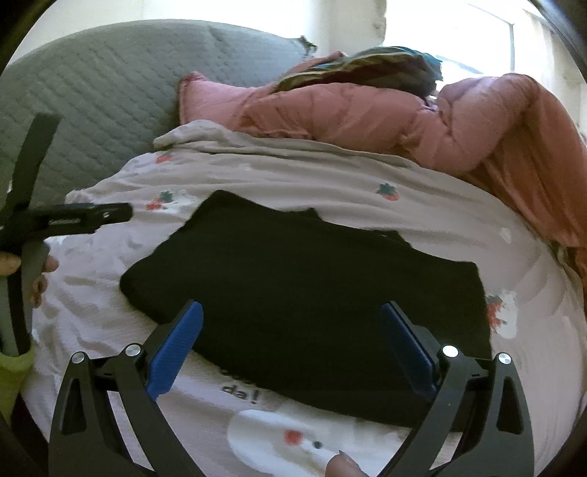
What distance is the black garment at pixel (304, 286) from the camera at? ~8.9 inches
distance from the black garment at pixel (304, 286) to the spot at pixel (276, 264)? ~1.7 inches
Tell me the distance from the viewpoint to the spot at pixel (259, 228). ~11.6 inches
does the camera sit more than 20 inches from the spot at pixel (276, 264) No
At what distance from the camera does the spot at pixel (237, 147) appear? ~22.0 inches
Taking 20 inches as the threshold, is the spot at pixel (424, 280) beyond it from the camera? No
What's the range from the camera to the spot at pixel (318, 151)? ~20.1 inches
